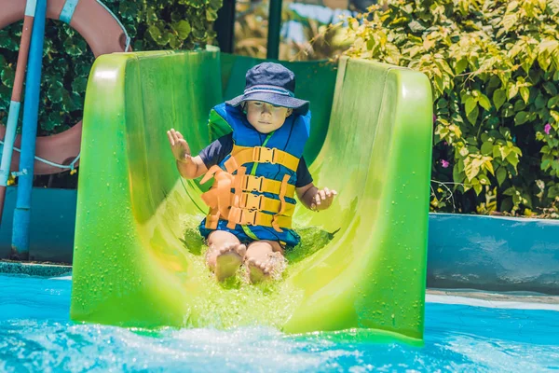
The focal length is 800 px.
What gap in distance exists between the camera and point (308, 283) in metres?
3.04

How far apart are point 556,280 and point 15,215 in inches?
115

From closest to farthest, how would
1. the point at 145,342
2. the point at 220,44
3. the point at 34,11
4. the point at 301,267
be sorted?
the point at 145,342 → the point at 301,267 → the point at 34,11 → the point at 220,44

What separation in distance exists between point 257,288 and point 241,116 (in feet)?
3.03

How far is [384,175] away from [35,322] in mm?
1445

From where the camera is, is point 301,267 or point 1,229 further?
point 1,229

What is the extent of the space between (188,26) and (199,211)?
175 centimetres

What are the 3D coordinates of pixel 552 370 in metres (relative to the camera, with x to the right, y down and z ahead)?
(0.98, 0.66, 2.88)

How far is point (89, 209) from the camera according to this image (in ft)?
9.56

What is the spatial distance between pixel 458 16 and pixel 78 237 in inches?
119

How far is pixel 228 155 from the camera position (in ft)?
11.6

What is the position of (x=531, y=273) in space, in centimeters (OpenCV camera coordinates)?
(134, 46, 425)

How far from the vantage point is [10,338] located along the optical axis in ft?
9.15

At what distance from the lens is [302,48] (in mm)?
8789

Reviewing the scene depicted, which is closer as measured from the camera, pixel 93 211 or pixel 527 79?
pixel 93 211

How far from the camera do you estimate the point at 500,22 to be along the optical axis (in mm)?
4738

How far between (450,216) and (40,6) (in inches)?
98.5

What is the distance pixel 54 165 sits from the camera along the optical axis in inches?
176

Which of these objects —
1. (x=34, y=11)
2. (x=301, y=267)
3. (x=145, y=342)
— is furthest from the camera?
(x=34, y=11)

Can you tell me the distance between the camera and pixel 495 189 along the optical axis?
472 centimetres

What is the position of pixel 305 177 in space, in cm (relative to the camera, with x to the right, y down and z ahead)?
(12, -4, 359)

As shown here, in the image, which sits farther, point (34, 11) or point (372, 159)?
point (34, 11)

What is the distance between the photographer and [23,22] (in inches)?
174
